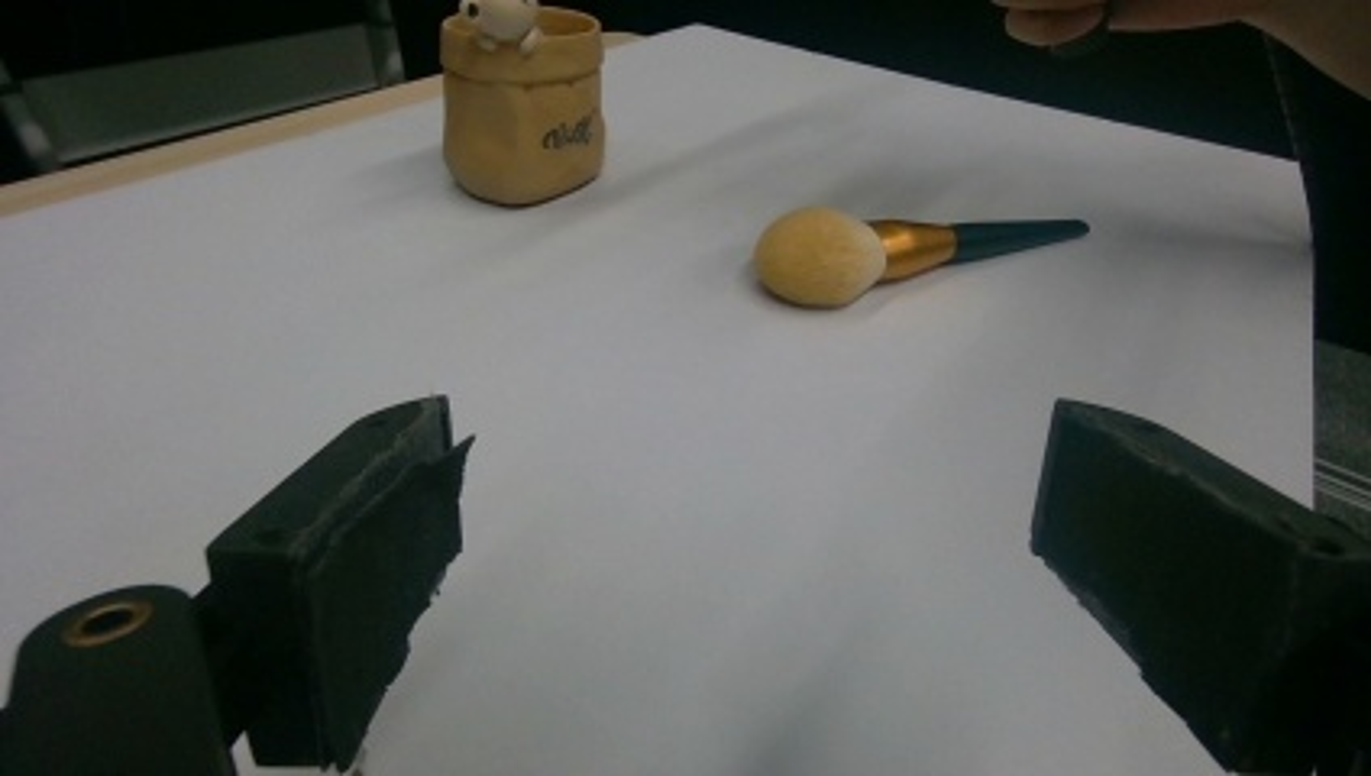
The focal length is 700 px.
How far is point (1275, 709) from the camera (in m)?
0.066
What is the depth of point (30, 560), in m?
0.185
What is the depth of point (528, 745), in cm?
15.8
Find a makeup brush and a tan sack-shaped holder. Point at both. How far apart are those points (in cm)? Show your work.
Makeup brush: pixel (826, 253), depth ≈ 28.6 cm
Tan sack-shaped holder: pixel (525, 121), depth ≈ 32.8 cm
Gap across the image ≈ 15.0 cm
Depth gap = 32.8 − 28.6 = 4.2 cm
Straight-line distance = √(gap across the image² + depth gap²) = √(15.0² + 4.2²) = 15.6 cm
